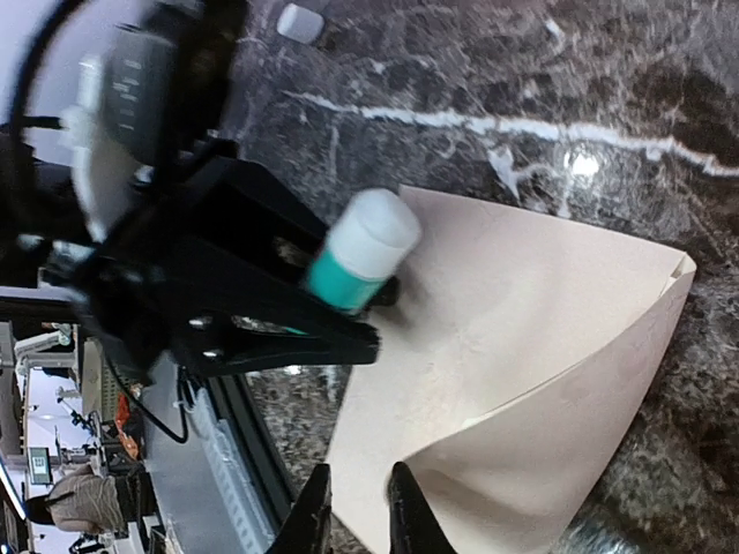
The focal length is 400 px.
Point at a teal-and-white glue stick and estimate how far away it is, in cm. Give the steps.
Pixel: (375, 233)
Edges: (332, 229), (394, 272)
Span in pixels = sqrt((394 - 332)^2 + (272 - 229)^2) = 75 px
True span ≈ 2.2 cm
Depth = focal length * true span / span in pixels = 400 * 2.2 / 75 = 11.7 cm
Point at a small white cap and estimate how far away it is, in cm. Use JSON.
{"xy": [298, 23], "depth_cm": 22.1}
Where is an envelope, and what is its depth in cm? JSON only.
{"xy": [527, 331], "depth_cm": 11.3}
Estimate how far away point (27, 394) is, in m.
2.53
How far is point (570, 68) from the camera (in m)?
0.10
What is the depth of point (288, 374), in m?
0.22
